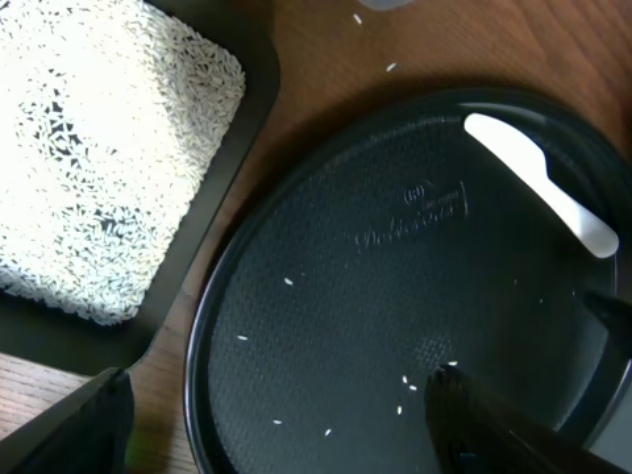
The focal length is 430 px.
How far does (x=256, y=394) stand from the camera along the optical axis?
276mm

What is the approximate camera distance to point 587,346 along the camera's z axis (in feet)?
1.21

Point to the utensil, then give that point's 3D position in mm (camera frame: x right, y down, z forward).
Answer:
(541, 184), at (156, -36, 309)

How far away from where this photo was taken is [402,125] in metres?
0.26

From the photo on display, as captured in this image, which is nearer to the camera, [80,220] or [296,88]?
[80,220]

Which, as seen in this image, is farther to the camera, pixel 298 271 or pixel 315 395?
pixel 315 395

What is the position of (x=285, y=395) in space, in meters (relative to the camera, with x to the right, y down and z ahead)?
(-0.021, 0.106, 0.284)

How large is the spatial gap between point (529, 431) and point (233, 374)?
225mm

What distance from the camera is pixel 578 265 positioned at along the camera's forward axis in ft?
1.12

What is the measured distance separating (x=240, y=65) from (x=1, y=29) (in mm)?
111

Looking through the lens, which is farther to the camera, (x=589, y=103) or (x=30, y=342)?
(x=589, y=103)

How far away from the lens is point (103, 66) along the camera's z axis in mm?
201

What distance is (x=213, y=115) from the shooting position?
0.22m

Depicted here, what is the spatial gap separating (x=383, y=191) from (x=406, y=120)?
4.4 cm

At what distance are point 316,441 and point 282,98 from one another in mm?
232

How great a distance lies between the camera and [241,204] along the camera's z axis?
0.803 feet

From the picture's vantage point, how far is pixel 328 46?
0.24m

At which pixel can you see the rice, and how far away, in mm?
(54, 157), 203 mm

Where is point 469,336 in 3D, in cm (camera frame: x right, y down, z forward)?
(11.2, 7.3, 32.4)
